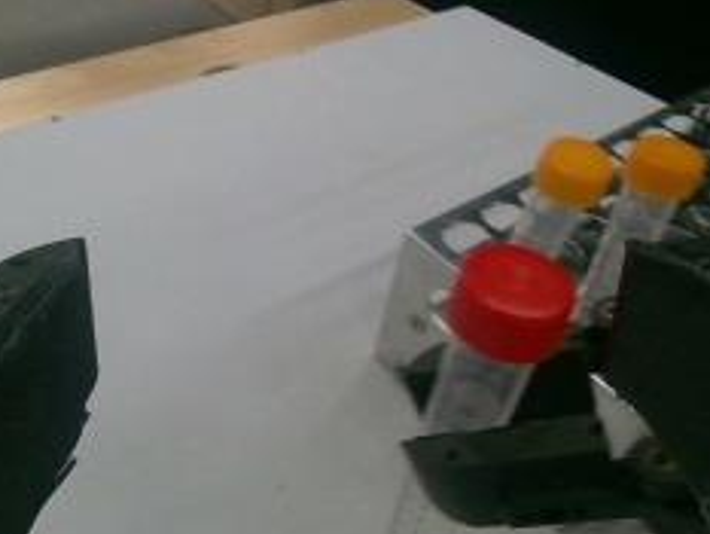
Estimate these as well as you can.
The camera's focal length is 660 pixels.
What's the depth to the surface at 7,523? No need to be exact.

Roughly 7cm from the viewpoint.

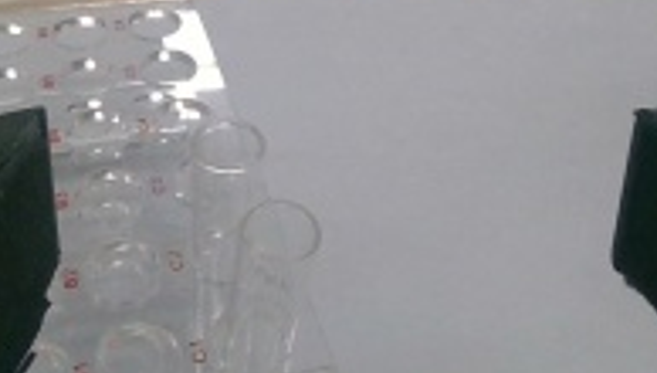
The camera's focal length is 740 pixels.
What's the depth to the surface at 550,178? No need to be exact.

Roughly 31cm from the viewpoint.

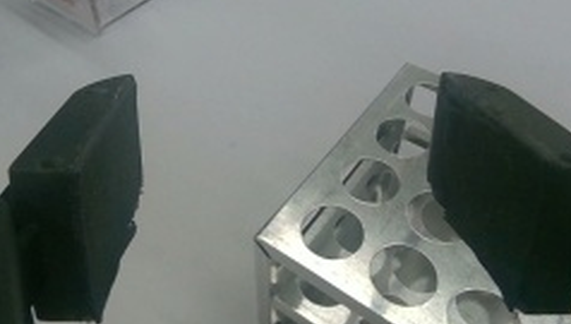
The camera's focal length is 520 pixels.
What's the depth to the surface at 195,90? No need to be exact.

Roughly 30cm from the viewpoint.

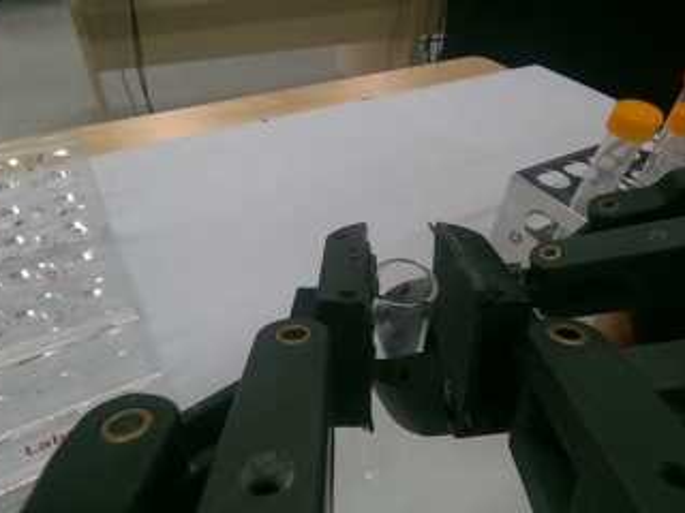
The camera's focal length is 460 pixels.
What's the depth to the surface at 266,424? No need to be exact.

Roughly 5cm from the viewpoint.

